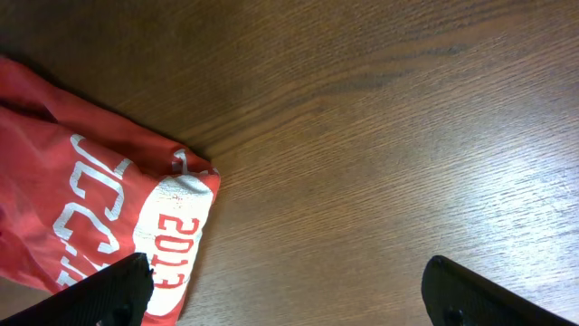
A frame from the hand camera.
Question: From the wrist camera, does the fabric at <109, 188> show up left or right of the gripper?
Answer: left

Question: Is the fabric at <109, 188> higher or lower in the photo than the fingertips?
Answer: higher

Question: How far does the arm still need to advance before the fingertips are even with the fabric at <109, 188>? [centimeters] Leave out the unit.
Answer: 11.2

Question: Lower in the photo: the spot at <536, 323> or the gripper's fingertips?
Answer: the spot at <536, 323>

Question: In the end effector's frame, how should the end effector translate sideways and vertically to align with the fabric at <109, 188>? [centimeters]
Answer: 13.0 to the left; 3.5 down

